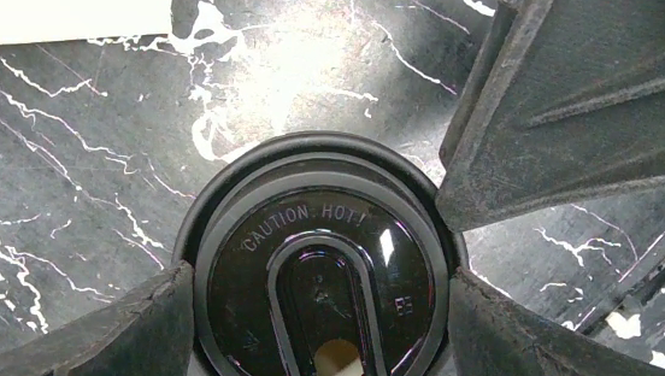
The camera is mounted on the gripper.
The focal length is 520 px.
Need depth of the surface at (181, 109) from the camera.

25.5 cm

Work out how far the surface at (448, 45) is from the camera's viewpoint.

25.7 cm

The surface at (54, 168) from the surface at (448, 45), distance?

20.2 cm

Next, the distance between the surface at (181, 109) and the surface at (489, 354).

19.6 cm

